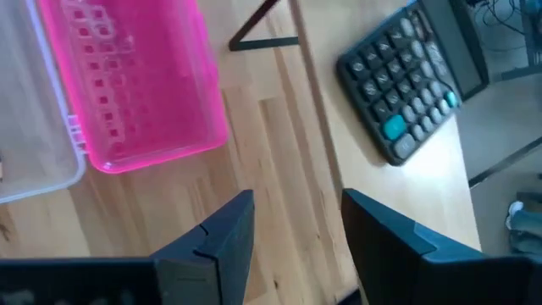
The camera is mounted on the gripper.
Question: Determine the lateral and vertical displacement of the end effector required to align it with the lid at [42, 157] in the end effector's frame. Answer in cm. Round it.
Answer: left by 22 cm / down by 4 cm

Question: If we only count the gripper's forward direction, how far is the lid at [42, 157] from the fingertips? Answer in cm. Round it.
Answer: about 14 cm

